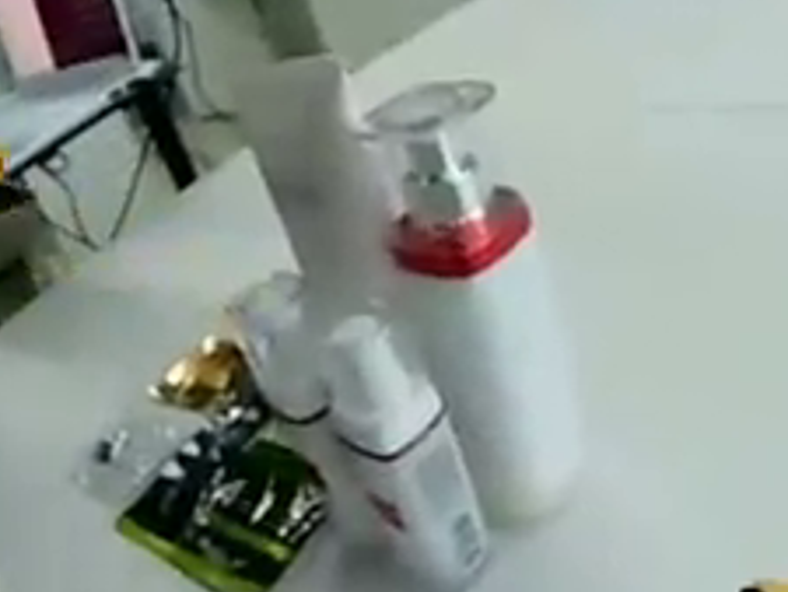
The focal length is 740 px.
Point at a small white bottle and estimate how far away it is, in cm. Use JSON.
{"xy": [386, 415], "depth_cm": 21.4}
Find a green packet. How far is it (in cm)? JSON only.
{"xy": [232, 509], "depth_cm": 32.4}
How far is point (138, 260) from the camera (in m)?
0.648
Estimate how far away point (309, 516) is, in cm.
30.5
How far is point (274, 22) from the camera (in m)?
3.676
